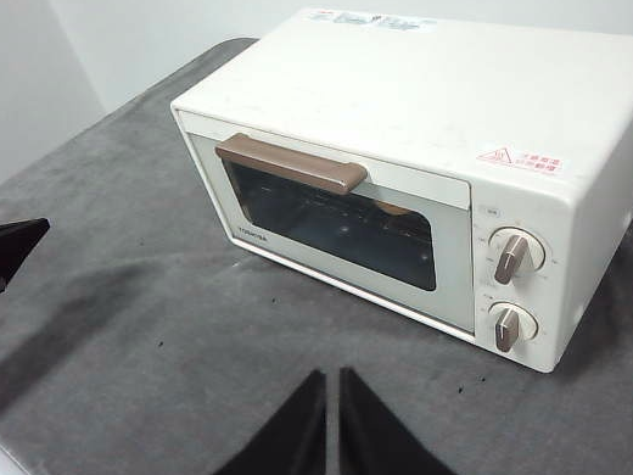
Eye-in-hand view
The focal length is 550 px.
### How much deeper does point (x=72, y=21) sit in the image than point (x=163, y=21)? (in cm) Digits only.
23.0

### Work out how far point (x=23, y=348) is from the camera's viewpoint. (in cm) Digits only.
59.9

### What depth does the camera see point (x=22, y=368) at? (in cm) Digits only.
57.8

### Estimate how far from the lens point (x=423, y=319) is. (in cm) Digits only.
48.7

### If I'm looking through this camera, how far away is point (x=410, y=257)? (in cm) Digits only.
44.4

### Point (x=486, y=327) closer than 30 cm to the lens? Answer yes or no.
No

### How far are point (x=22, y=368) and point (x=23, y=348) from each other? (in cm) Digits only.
2.8

